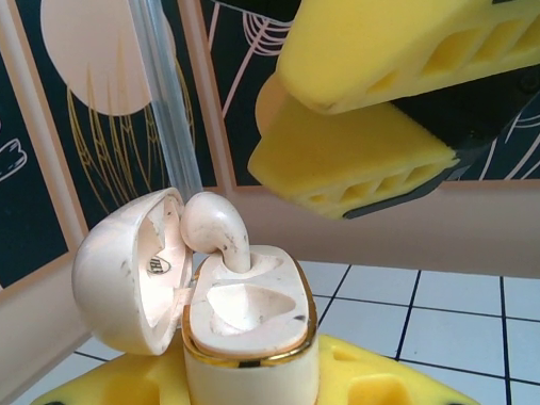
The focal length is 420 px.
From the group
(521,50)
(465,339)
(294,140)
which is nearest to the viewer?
(521,50)

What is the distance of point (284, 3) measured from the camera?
0.551ft

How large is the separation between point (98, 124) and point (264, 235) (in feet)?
1.151

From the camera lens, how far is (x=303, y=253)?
76.9cm

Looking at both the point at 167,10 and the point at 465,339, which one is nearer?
the point at 465,339

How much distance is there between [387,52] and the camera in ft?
0.247

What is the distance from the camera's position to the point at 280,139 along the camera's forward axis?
0.384 ft

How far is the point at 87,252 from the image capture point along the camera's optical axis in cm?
7.4

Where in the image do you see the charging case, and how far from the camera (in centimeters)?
(249, 378), 6.3 centimeters

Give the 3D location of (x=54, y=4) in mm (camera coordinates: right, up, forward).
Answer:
(-303, 279, 571)

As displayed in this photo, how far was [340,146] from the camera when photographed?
12.1cm

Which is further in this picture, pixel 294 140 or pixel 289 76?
pixel 294 140

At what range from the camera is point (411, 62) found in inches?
3.05

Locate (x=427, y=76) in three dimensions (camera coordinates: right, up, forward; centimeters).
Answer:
(3.1, 2.5, 8.5)

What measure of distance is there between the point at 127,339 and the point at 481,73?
0.090m

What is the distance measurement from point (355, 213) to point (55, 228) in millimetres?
549

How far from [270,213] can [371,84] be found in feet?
2.286

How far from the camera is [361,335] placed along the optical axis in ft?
1.642
